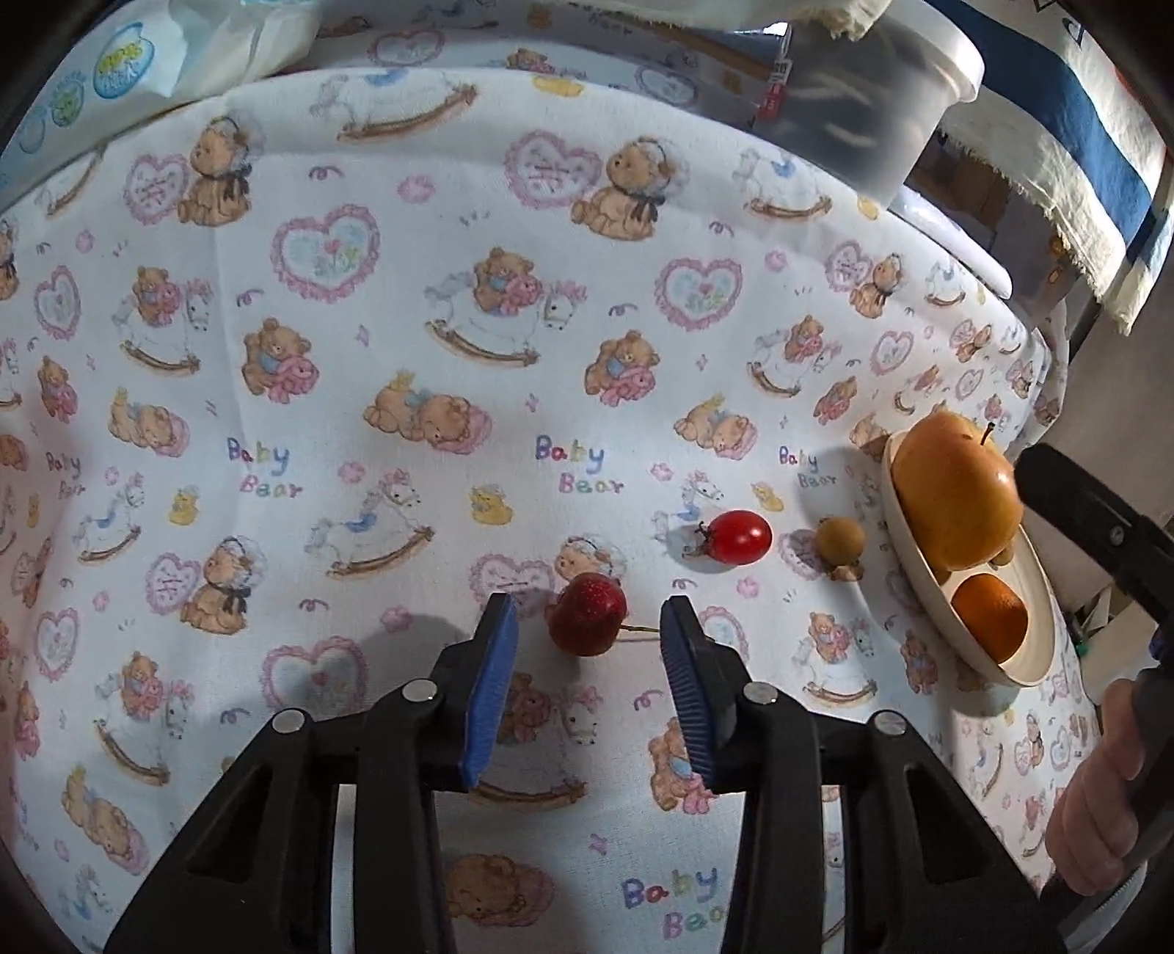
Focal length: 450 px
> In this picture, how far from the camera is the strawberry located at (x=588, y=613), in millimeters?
Somewhere near 125mm.
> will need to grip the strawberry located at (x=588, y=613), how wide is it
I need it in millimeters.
26mm or so.
